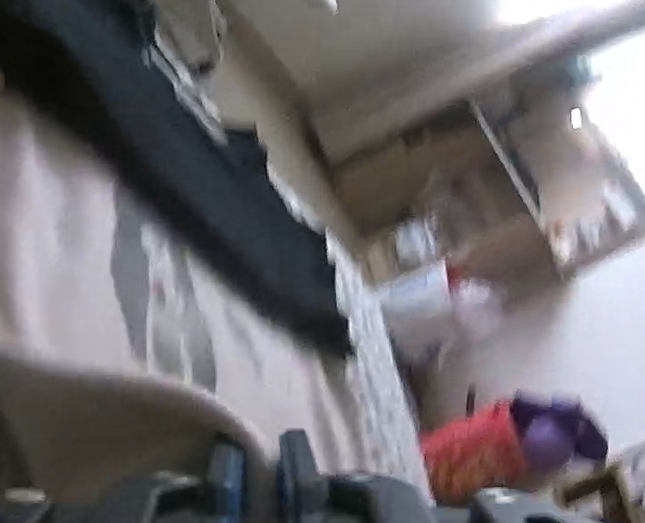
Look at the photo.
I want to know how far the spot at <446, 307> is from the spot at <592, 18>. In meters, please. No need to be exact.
They're about 1.45 m apart.
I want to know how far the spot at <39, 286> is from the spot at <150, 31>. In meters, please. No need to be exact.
They're about 0.29 m apart.
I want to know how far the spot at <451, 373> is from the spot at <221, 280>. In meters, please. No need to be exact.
They're about 2.13 m apart.
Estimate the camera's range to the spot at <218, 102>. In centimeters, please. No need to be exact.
About 201 cm from the camera.
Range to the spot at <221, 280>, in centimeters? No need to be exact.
Somewhere near 42 cm.
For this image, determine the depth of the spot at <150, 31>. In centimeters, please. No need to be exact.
That's 47 cm.
